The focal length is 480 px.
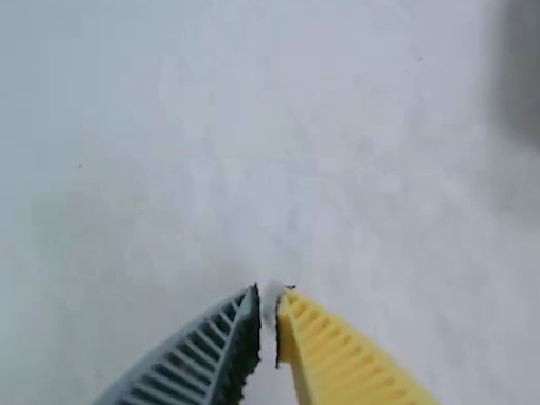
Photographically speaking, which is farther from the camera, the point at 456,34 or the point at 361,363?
the point at 456,34

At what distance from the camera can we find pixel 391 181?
7.73 inches

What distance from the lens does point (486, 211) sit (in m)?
0.187

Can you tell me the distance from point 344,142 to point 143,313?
108 mm

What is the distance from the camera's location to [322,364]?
0.101 m

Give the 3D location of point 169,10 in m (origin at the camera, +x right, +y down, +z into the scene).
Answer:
(-0.051, -0.099, 0.251)

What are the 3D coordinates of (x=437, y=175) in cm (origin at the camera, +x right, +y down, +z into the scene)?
(6.9, -1.1, 19.6)

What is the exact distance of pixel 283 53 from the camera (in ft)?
0.762

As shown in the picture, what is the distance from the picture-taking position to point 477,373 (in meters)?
0.161

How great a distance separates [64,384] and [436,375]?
5.14 inches

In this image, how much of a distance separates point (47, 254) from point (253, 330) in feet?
0.367

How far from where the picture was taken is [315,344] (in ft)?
0.354

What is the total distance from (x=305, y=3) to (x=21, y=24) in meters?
0.147

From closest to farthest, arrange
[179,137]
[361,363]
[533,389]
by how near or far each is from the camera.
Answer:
[361,363] → [533,389] → [179,137]

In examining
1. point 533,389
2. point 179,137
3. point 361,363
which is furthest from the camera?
point 179,137

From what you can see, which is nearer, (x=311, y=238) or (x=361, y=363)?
(x=361, y=363)

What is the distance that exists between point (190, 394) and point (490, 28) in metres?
0.221

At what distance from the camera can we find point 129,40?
243mm

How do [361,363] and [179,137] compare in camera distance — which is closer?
[361,363]

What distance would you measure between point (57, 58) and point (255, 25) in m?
0.099

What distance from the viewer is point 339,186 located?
0.198m

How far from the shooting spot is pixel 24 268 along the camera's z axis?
0.193 meters

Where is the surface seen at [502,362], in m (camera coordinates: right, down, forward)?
(0.080, 0.055, 0.162)
